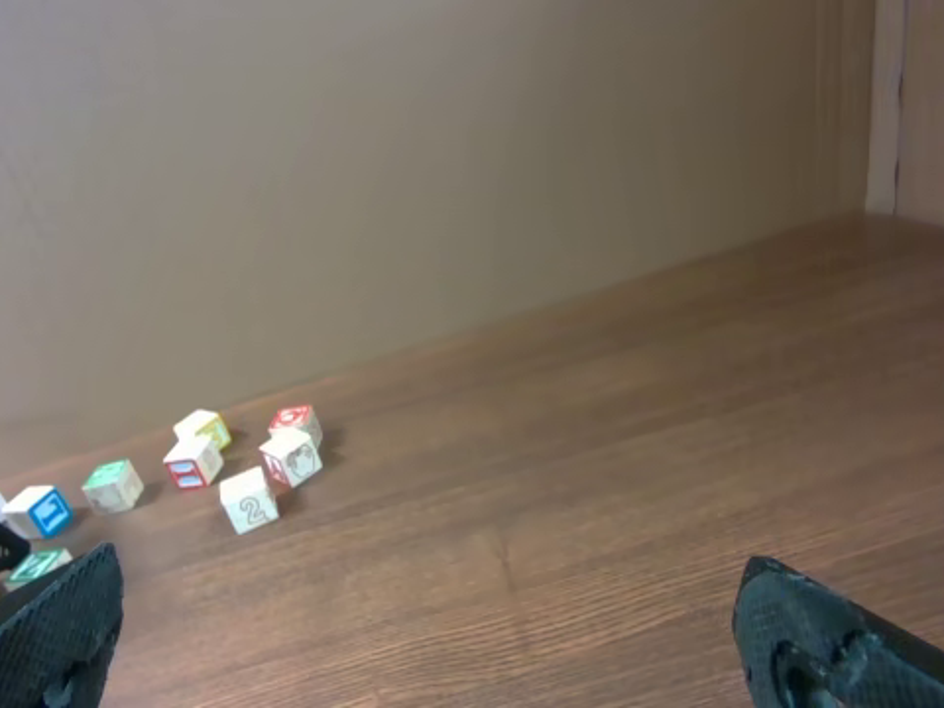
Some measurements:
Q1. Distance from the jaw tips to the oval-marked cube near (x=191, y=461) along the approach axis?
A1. Ignoring sideways offset, the oval-marked cube near (x=191, y=461) is ahead of the fingertips along the tool axis by 0.346 metres.

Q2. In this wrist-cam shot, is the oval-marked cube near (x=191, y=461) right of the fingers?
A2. Nope

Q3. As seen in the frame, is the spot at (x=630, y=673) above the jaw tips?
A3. Nope.

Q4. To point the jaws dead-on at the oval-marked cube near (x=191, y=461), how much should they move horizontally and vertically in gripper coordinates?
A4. The in-plane displacement from the gripper axis to the oval-marked cube near (x=191, y=461) amounts to 0.188 metres left and 0.214 metres down.

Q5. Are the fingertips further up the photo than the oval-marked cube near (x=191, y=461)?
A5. Nope.

